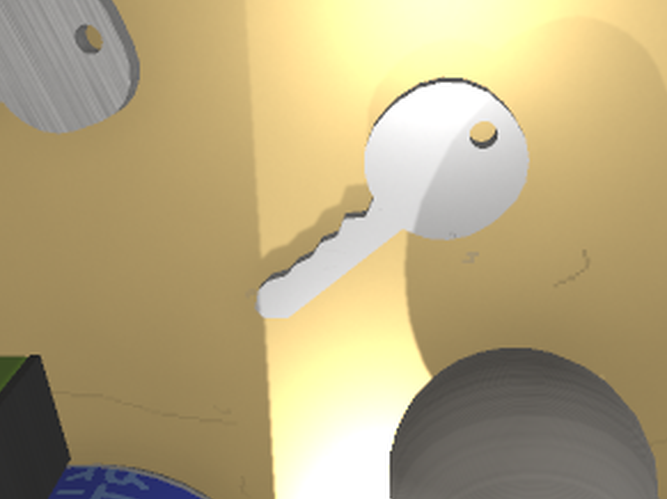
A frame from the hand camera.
Find the depth of the point at (173, 108). Roughly is fine. Tell me briefly.
Answer:
Roughly 10 cm.
Are the camera and the ball at (523, 484) separated by more than 3.9 cm? (yes/no)
Answer:
Yes
Checking: how far is the ball at (523, 484) from the key at (416, 184)? Roughly is fine. Tell me briefly.
Answer:
Best guess: 4 cm.
How far is the point at (569, 200) to the point at (173, 108)? Roughly is fine. Tell me briefly.
Answer:
They're about 6 cm apart.
depth from camera for the key at (416, 184)
Roughly is fine. Tell me briefly.
Answer:
I'd estimate 10 cm.
Tell me which of the point at (67, 484) and the point at (1, 28) is more distant from the lens. Tell me briefly.
Answer:
The point at (67, 484), I'd say.
